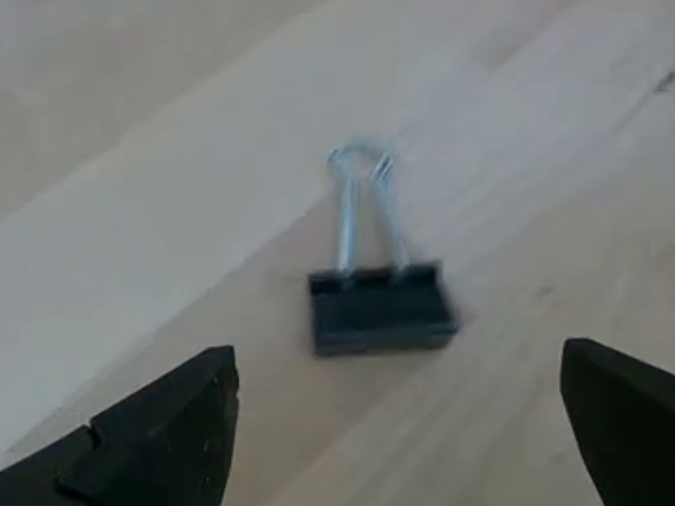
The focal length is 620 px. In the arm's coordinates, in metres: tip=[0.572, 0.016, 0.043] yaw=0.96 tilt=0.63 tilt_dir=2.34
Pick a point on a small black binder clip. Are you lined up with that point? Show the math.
Small black binder clip: pixel (380, 306)
Where the gripper would land if it went straight down: (359, 376)
Error right in the picture ≈ 0.004 m
Error up in the picture ≈ 0.016 m
Picture right, in the arm's axes = (cos(yaw), sin(yaw)) = (cos(0.96), sin(0.96)) = (0.574, 0.819)
Picture up, in the arm's axes = (-sin(yaw), cos(yaw)) = (-0.819, 0.574)
Move = error right * picture right + error up * picture up = 0.004 * (0.574, 0.819) + 0.016 * (-0.819, 0.574) = (-0.011, 0.012) m
New position = tip + move = (0.572, 0.016) + (-0.011, 0.012) = (0.561, 0.028) m
Length of the move = sqrt((-0.011)^2 + 0.012^2) = 0.016 m
Lined up (within 0.02 m)? 0.016 < 0.02, so yes
